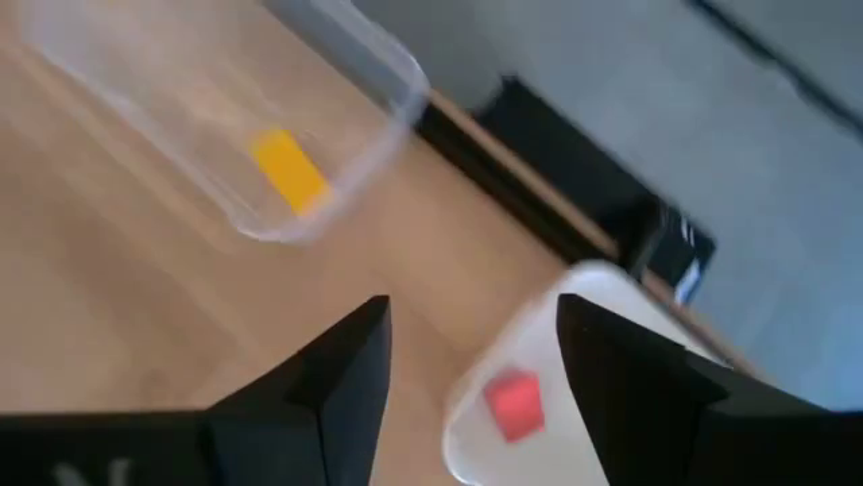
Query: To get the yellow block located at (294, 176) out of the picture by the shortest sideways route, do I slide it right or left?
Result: left
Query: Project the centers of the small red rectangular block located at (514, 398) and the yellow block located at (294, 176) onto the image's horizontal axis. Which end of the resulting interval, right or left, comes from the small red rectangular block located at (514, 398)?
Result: right
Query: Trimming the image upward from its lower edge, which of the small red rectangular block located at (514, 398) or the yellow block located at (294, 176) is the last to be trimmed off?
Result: the yellow block
